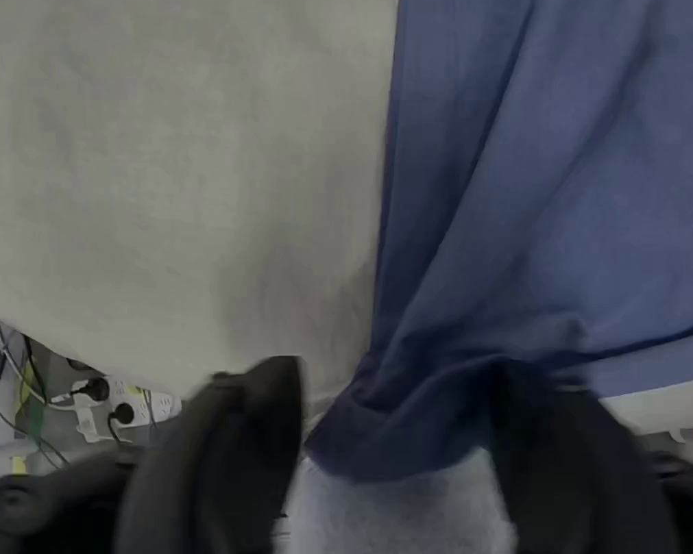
From the lens, pixel x=467, y=315 is about 14.0 cm away.
The nearer to the camera, of pixel x=556, y=356 and pixel x=330, y=228, is pixel x=330, y=228.
In this image, the depth of pixel x=420, y=203 is roughly 11.7 cm.
Measured point to point, pixel x=420, y=203 and pixel x=251, y=256 are 5.5 cm apart.
Relative to the camera, pixel x=267, y=127 sits at a depth of 12.3 cm.
The camera is separated from pixel x=251, y=256 by 12.0 cm.
Relative to the camera, pixel x=269, y=189 sits at a depth of 12.0 cm.
